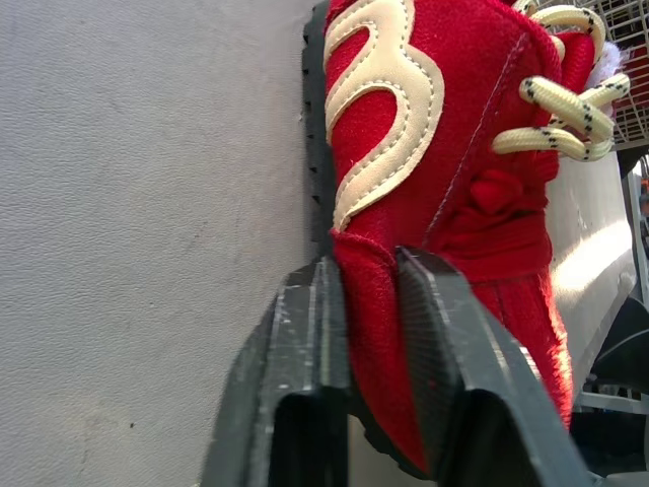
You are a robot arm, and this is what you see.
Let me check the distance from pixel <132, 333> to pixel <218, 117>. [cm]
Somewhere around 5.7 centimetres.
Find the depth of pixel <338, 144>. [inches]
4.4 inches.
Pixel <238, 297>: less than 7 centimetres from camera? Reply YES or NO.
NO.
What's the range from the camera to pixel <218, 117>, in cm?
10.4 centimetres from the camera.
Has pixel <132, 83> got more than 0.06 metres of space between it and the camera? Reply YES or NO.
YES.
